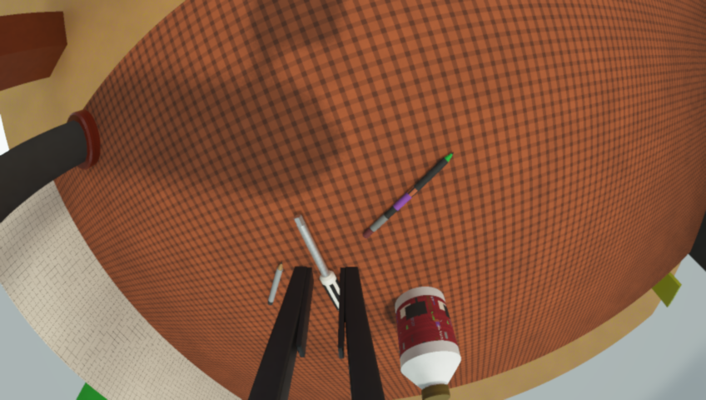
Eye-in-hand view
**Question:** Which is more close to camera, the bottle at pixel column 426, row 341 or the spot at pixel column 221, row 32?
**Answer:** spot at pixel column 221, row 32

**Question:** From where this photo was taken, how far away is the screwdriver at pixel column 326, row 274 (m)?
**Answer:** 0.289

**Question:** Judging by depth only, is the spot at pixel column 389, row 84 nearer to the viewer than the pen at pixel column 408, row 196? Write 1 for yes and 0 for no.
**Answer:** 1

